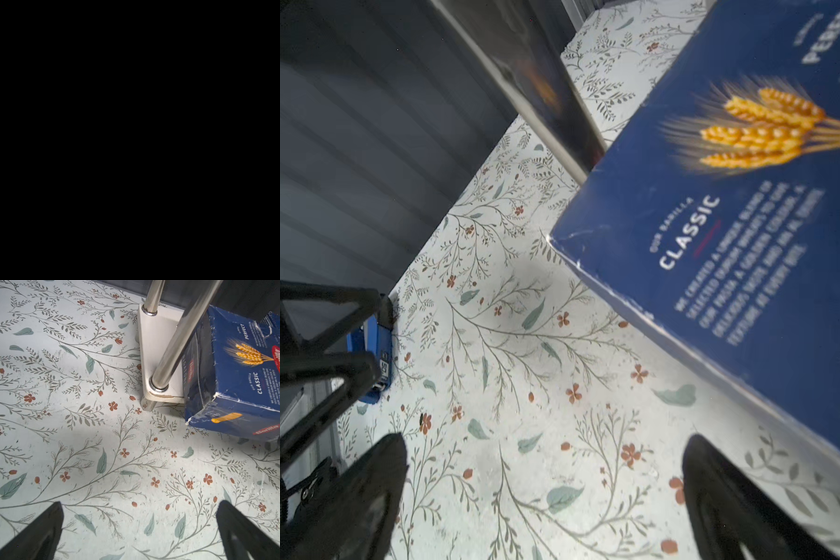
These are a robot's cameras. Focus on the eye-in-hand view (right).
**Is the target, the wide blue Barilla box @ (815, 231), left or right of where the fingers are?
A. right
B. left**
A. right

